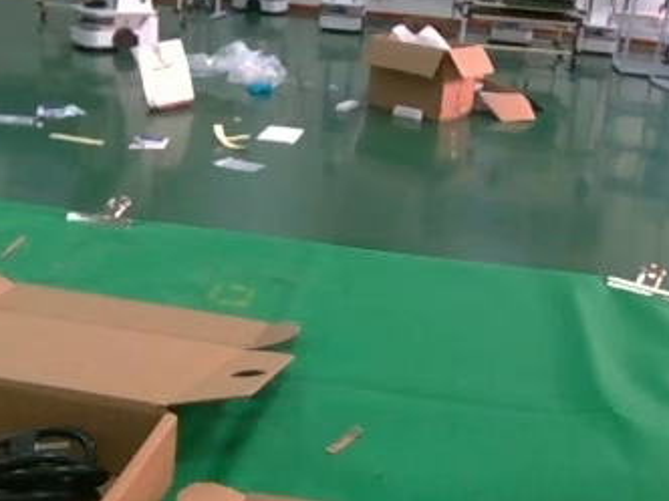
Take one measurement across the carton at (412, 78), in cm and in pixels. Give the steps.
True size ≈ 66.0 cm
Edge pixels: (369, 74), (477, 86)
Apparent size = sqrt((477 - 369)^2 + (86 - 74)^2) = 109 px
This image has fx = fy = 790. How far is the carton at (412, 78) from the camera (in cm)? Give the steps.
Depth = focal length * true size / apparent size = 790 * 66.0 / 109 = 478.3 cm
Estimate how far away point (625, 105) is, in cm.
539.1
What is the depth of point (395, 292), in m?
0.794
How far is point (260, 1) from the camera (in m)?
6.927
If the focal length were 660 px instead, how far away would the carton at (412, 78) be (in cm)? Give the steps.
Depth = focal length * true size / apparent size = 660 * 66.0 / 109 = 399.6 cm
